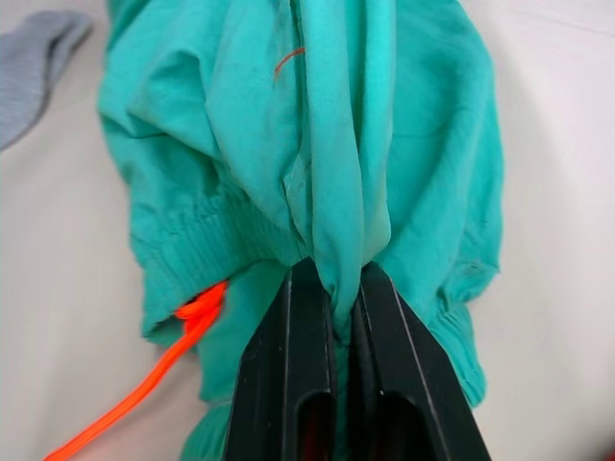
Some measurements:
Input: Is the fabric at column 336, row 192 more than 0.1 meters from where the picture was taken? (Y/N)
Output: N
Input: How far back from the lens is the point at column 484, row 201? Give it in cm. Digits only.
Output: 13.6
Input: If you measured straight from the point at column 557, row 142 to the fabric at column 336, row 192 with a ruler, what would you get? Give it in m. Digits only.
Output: 0.137
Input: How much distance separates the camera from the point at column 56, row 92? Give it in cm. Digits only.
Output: 31.7
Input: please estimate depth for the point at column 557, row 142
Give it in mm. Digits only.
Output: 158
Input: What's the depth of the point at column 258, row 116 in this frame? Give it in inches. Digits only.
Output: 4.3
